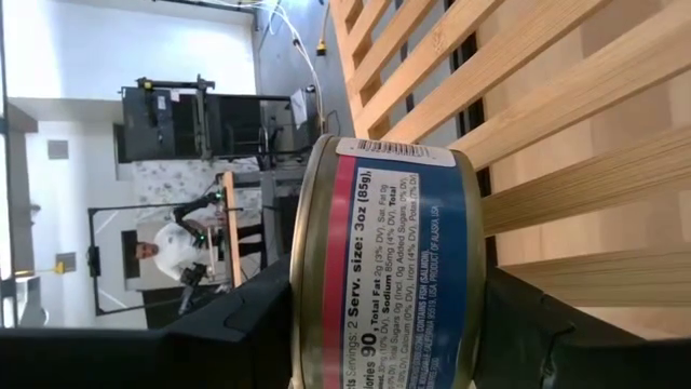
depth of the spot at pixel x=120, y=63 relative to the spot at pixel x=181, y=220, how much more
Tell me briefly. by 0.89 metres
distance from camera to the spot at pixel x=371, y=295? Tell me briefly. The camera is 0.08 metres from the spot at pixel x=371, y=295.
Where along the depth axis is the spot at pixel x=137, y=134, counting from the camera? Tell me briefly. Its depth is about 2.59 metres.
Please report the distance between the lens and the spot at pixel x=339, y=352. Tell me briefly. The depth is 0.08 metres.
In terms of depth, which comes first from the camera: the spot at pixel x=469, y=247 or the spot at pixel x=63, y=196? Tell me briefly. The spot at pixel x=469, y=247 is closer to the camera.
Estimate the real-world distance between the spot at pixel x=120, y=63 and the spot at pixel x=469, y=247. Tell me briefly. Just about 4.87 metres.
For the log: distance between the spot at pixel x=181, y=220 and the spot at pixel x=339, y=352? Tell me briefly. They're about 3.28 metres apart.
